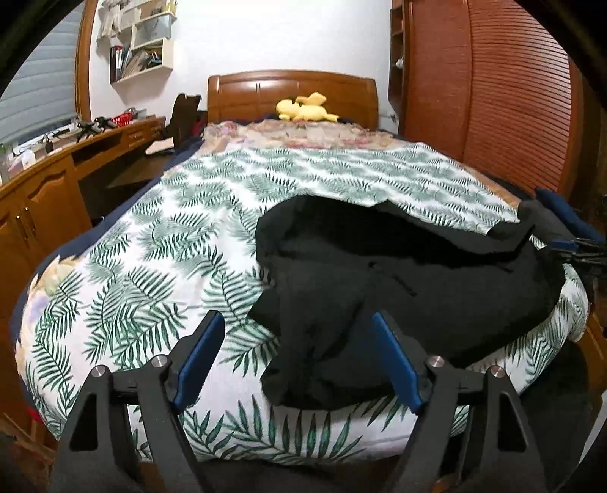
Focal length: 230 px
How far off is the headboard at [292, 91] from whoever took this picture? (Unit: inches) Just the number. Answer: 59.6
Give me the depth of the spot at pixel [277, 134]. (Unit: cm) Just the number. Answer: 129.4
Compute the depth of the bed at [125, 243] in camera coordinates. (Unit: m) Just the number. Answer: 0.354
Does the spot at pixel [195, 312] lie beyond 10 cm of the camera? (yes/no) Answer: yes
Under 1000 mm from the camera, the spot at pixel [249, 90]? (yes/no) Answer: no
